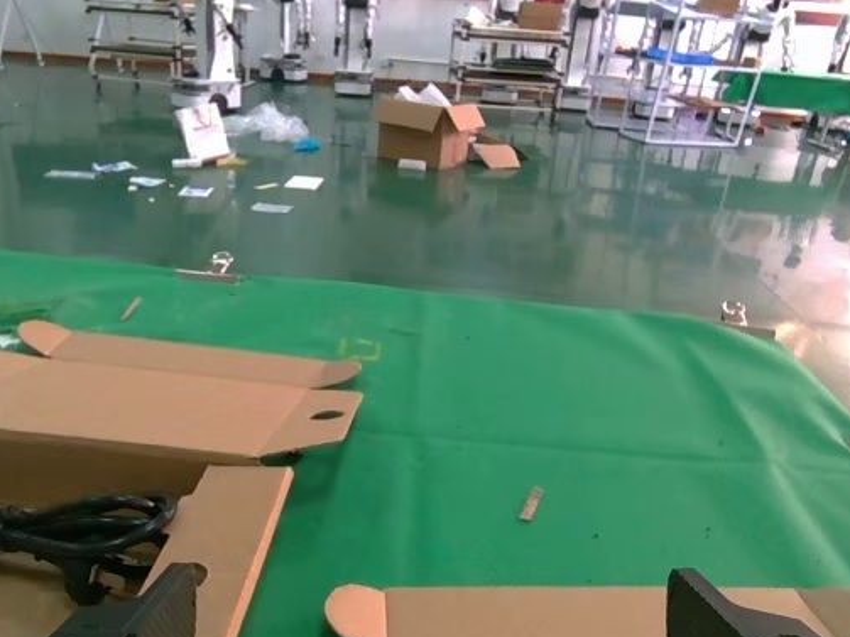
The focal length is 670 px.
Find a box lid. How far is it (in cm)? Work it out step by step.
Location: (90, 347)
Edges: (21, 336), (352, 378)
Span in the image = √((352 - 21)² + (378 - 336)²) = 334 px
Real span ≈ 29.5 cm
Distance = focal length × real span / span in the image = 670 × 29.5 / 334 = 59.2 cm
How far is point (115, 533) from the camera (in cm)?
35.1
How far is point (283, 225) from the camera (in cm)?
305.8
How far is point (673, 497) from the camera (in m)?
0.46
